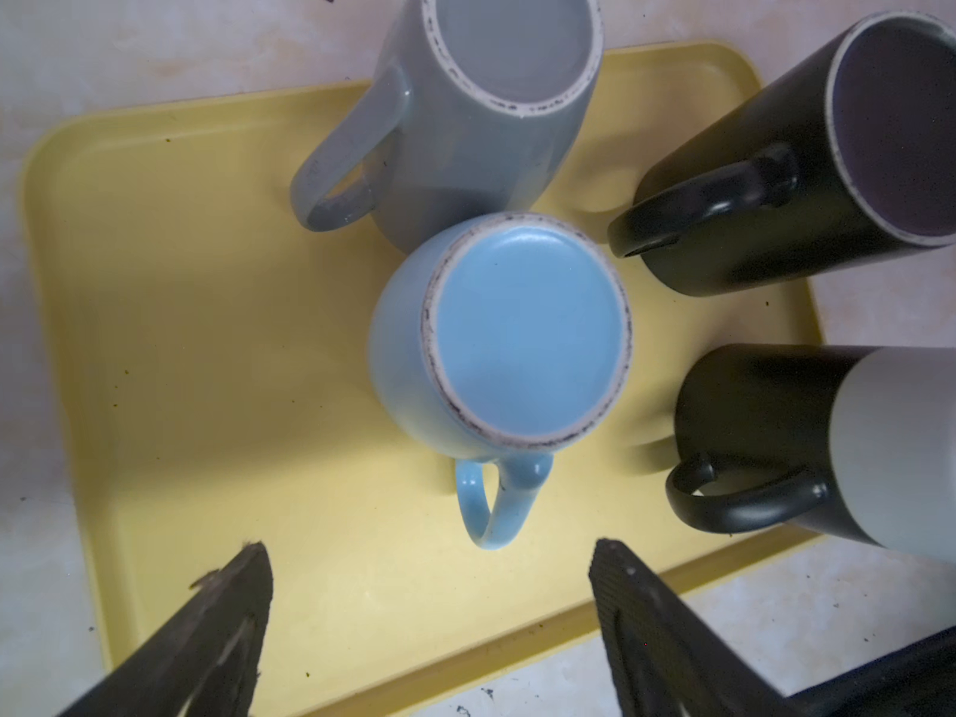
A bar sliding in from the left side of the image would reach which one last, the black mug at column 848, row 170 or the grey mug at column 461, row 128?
the black mug
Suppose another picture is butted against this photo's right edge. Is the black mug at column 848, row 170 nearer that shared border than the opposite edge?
yes
